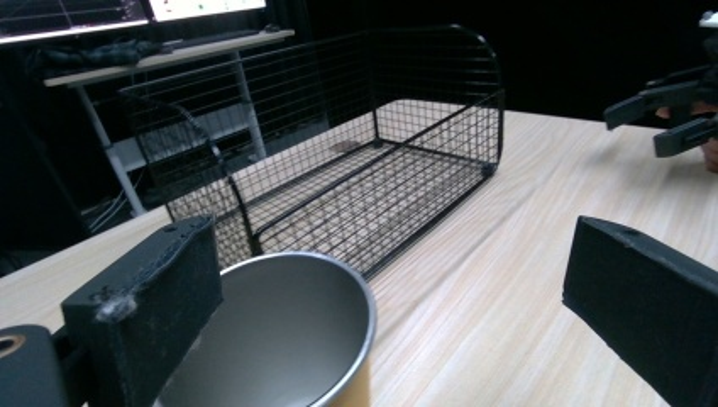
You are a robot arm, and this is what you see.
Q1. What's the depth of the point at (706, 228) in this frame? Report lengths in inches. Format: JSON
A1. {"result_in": 12.6}

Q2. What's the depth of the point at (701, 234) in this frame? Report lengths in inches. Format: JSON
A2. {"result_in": 12.3}

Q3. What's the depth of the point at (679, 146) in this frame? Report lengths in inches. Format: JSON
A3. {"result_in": 13.0}

